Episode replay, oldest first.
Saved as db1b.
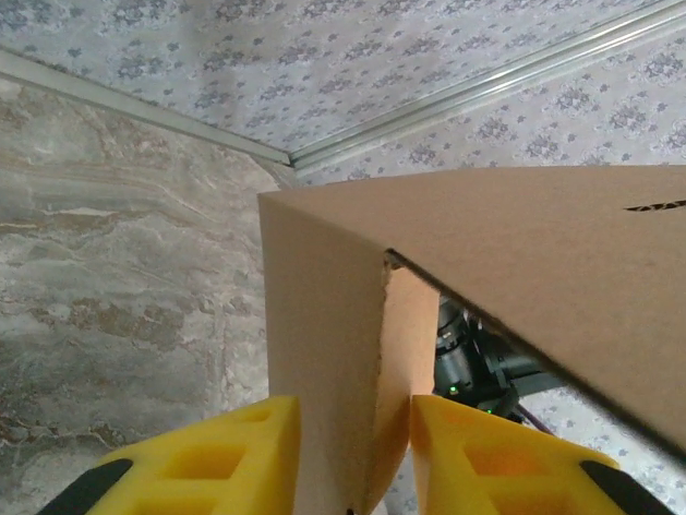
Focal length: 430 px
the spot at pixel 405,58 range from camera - 585 mm.
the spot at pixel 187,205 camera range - 504 mm.
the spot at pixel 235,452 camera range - 71 mm.
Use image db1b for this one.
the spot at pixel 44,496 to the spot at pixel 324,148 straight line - 677 mm.
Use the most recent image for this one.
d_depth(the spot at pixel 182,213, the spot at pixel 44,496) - 202 mm.
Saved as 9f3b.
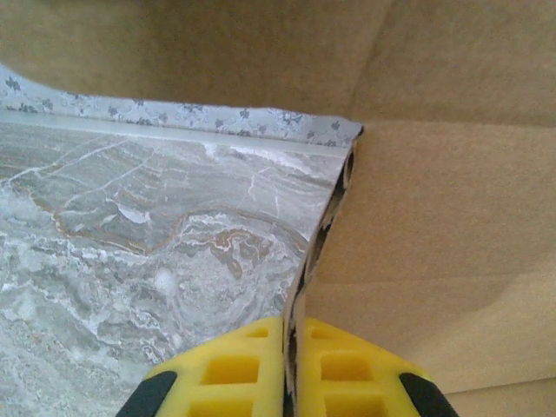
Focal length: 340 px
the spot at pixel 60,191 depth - 291 mm.
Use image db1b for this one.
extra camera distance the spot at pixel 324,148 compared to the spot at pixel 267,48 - 354 mm.
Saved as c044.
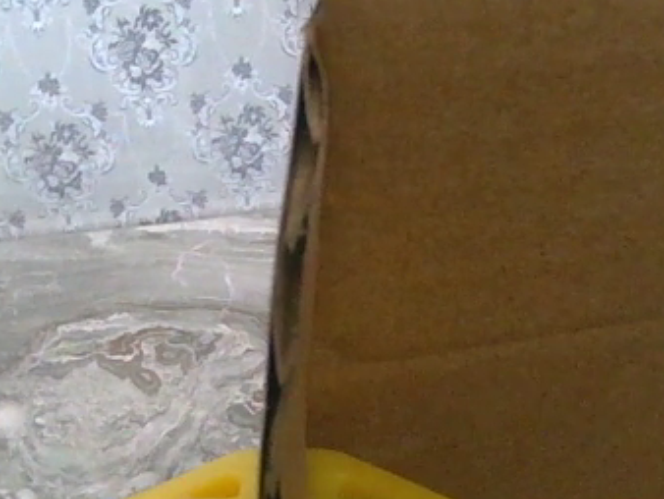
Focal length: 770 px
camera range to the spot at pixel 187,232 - 445 mm.
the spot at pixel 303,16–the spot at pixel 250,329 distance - 210 mm.
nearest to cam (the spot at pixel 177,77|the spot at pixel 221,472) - The spot at pixel 221,472.
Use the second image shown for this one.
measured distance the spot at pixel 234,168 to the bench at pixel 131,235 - 126 mm.
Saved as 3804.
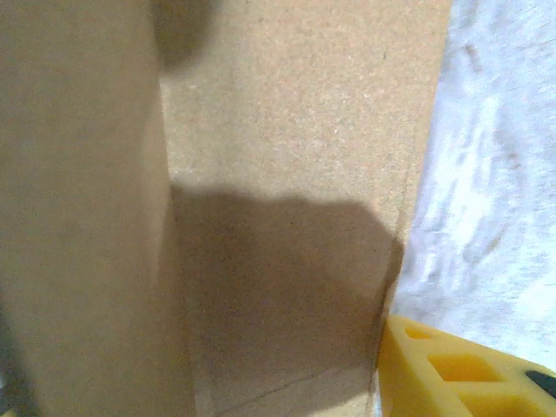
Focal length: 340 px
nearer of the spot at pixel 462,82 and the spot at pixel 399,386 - The spot at pixel 399,386.
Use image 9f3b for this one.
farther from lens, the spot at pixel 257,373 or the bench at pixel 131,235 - The bench at pixel 131,235.
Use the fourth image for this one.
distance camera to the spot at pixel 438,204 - 274 mm.
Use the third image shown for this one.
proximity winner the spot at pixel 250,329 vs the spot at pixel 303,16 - The spot at pixel 250,329.
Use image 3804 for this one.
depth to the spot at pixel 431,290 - 284 mm.
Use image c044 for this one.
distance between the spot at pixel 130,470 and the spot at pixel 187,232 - 192 mm.
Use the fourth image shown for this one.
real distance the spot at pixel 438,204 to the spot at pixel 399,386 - 233 mm.
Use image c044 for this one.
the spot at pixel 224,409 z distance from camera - 307 mm.
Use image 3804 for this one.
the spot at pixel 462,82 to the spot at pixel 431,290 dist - 166 mm.
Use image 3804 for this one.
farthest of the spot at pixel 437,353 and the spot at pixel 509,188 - The spot at pixel 509,188.
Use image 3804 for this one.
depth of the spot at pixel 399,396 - 69 mm.
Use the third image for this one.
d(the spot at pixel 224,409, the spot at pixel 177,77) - 234 mm.
